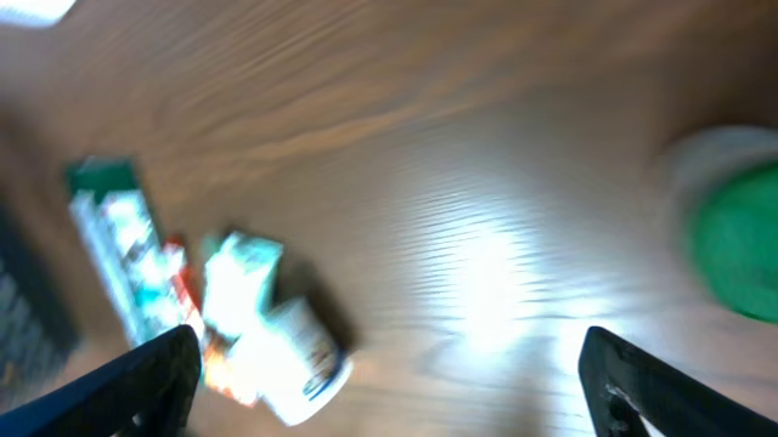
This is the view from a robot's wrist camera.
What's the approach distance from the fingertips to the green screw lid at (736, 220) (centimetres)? The remaining forward travel before the fingers are even with the green screw lid at (736, 220) is 6.6 cm.
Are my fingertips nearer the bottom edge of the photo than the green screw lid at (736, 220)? Yes.
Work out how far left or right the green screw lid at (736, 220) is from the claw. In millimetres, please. Centering the tool tip on the green screw lid at (736, 220) calls for a sideways translation of 135 mm right.
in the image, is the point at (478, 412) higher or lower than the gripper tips In the image, the point at (478, 412) appears lower than the gripper tips.
